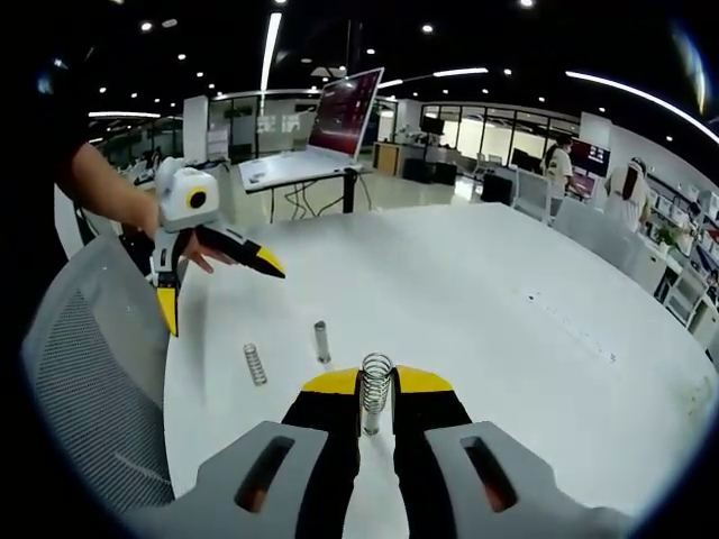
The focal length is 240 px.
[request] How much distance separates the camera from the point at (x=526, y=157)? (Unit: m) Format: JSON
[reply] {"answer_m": 3.86}
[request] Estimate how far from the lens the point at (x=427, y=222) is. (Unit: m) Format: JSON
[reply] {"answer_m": 0.65}
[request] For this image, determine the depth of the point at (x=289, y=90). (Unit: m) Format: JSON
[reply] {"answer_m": 4.18}
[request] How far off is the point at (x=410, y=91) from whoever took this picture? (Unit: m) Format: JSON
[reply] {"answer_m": 4.94}
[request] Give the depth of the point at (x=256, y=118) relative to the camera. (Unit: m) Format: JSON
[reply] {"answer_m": 4.21}
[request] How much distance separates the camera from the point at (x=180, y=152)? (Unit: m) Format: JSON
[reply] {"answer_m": 3.59}
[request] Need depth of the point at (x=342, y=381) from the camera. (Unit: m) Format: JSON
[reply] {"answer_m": 0.09}
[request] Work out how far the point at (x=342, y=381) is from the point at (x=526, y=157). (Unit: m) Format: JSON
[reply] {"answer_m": 5.53}
